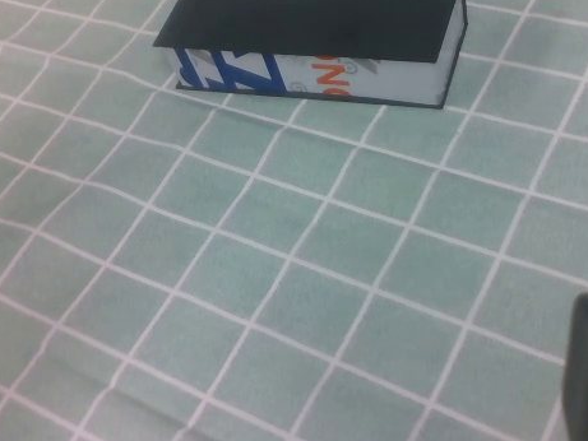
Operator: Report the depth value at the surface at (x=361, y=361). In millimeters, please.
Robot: 353 millimeters
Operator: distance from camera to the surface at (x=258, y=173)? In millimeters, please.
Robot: 431 millimeters
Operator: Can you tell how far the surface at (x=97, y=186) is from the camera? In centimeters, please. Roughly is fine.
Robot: 46 centimeters
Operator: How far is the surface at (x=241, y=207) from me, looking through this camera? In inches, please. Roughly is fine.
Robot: 17 inches
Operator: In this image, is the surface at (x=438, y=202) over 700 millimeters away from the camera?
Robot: No
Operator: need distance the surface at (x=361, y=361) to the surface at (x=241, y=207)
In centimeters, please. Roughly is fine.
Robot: 12 centimeters
